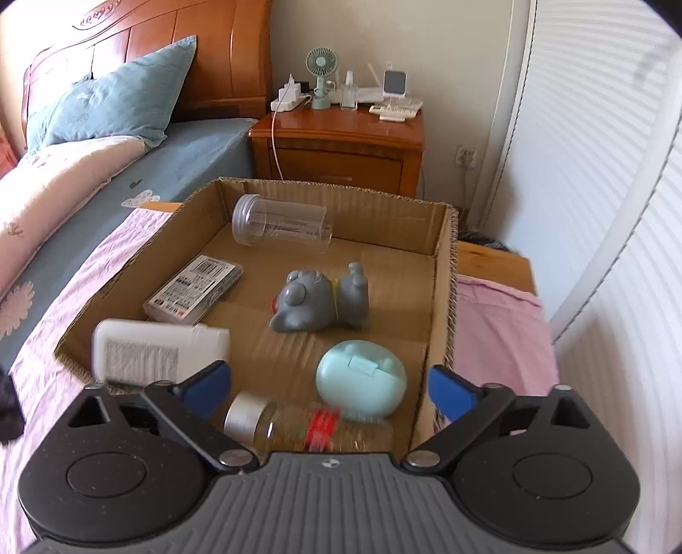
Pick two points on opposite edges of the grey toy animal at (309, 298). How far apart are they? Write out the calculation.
True size ≈ 6.9 cm
Opposite edges: (273, 301), (368, 294)
Apparent size = √((368 − 273)² + (301 − 294)²) = 95 px
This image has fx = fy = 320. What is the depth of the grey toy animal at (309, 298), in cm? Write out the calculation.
Distance = focal length × true size ÷ apparent size = 320 × 6.9 ÷ 95 = 23.2 cm
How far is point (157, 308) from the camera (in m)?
0.241
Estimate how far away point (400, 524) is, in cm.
4.0
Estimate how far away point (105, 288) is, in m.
0.205
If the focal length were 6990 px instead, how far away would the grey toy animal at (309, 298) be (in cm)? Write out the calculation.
Distance = focal length × true size ÷ apparent size = 6990 × 6.9 ÷ 95 = 507.7 cm
